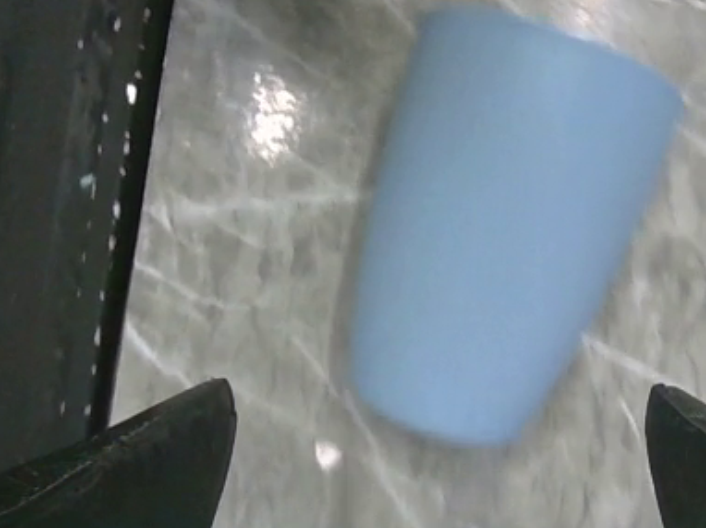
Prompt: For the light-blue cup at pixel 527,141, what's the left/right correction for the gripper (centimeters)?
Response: Around 2.1 cm right.

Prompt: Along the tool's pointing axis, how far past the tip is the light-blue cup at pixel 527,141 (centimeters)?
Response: Estimated 6.4 cm.

